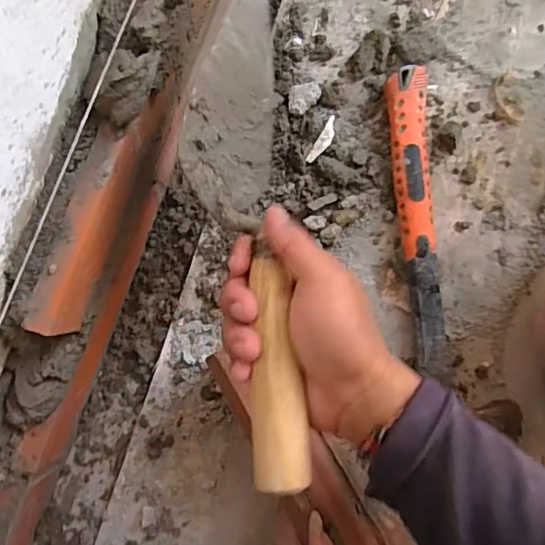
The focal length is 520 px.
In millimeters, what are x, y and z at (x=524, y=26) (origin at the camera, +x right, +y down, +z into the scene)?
(233, -227, 483)

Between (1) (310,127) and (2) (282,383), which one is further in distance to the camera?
(1) (310,127)

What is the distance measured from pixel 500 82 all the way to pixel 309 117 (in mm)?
177

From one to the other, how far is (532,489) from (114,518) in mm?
336

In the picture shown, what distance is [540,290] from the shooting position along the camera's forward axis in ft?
1.488

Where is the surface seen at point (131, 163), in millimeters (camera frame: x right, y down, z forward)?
(-101, -78, 368)

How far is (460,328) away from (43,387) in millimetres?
335

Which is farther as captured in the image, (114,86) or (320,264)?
(114,86)

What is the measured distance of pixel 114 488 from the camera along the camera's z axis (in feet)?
1.467

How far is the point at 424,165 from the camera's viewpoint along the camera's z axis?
44.6 centimetres

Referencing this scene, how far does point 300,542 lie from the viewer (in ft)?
1.239

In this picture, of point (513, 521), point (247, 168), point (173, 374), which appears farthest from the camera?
point (173, 374)

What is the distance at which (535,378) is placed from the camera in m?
0.451

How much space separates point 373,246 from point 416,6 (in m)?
0.230

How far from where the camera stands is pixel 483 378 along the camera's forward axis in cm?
45.0

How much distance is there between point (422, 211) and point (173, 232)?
21.6cm

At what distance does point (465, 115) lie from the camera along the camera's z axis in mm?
473

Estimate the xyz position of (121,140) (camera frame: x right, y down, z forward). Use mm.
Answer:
(-99, -86, 335)

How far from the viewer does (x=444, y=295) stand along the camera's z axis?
45.9 centimetres

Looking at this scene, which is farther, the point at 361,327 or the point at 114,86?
the point at 114,86

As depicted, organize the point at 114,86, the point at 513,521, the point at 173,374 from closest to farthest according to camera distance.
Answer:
the point at 513,521 → the point at 114,86 → the point at 173,374

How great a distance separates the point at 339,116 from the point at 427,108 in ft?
0.264

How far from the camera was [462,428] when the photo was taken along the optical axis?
259 mm
